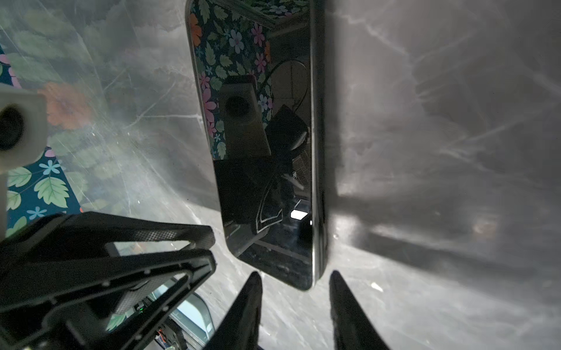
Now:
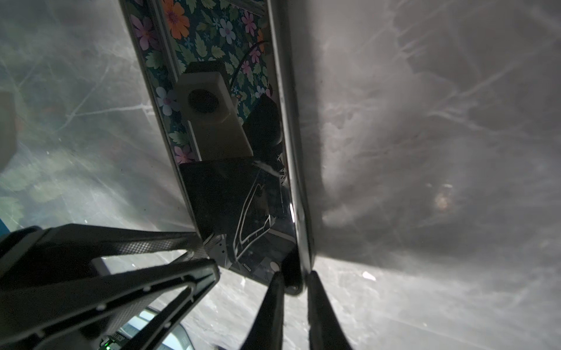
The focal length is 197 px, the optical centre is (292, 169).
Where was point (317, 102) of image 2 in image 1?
[341, 130]
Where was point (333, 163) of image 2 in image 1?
[352, 183]
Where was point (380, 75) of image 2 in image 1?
[398, 114]
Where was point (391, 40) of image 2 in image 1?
[409, 87]
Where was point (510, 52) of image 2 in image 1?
[517, 108]
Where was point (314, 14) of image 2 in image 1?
[345, 60]
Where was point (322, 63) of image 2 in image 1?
[348, 99]
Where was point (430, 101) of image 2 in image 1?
[442, 141]
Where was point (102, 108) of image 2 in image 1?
[164, 113]
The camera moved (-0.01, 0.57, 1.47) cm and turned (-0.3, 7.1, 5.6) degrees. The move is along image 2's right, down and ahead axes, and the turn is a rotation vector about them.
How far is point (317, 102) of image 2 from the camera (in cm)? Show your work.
In image 1: (341, 130)
Lens distortion: small
With the camera's turn undone = (341, 130) rotated by (0.3, -7.1, -5.6) degrees = (312, 126)
Disparity in y = 126 − 102 = 24 px
Pixels from centre = 126 − 169 = -43 px
Depth = (focal length × move down − pixels from centre × move ahead) / disparity = (197 × 0.57 − (-43) × 1.47) / 24 = (112.29 − (-63.21)) / 24 = 175.5 / 24 = 7.3 cm
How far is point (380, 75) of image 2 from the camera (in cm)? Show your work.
In image 1: (398, 114)
Lens distortion: small
With the camera's turn undone = (398, 114) rotated by (0.3, -7.1, -5.6) degrees = (363, 107)
Disparity in y = 107 − 75 = 32 px
Pixels from centre = 107 − 169 = -62 px
Depth = (focal length × move down − pixels from centre × move ahead) / disparity = (197 × 0.57 − (-62) × 1.47) / 32 = (112.29 − (-91.14)) / 32 = 203.43 / 32 = 6.4 cm
